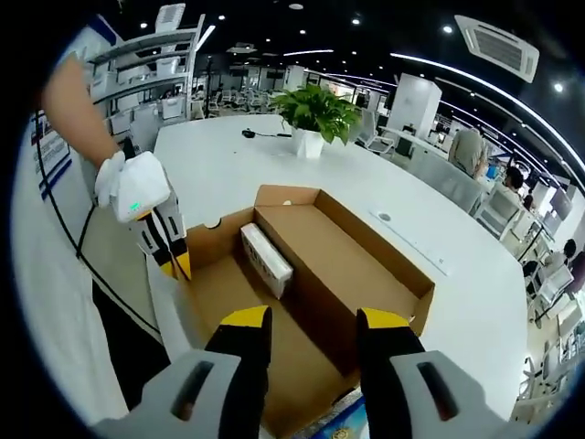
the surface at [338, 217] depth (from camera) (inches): 15.3
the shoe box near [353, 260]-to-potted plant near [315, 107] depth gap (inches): 13.3
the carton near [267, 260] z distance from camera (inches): 10.7
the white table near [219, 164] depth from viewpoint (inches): 25.3
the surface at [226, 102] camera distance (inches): 184.5
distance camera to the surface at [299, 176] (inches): 25.6
